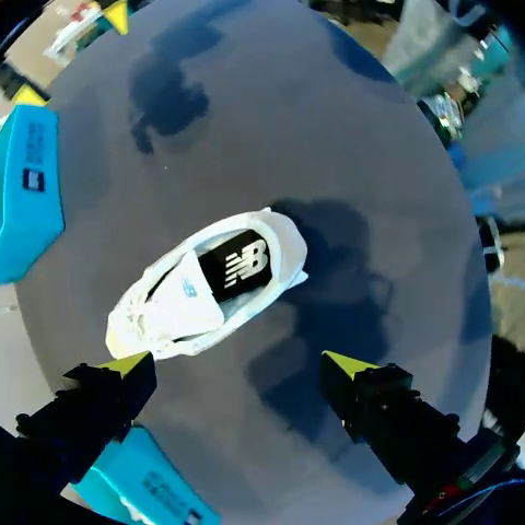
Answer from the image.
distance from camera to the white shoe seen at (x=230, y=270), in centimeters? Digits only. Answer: 24.2
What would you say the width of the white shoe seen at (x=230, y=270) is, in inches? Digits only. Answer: 3.5
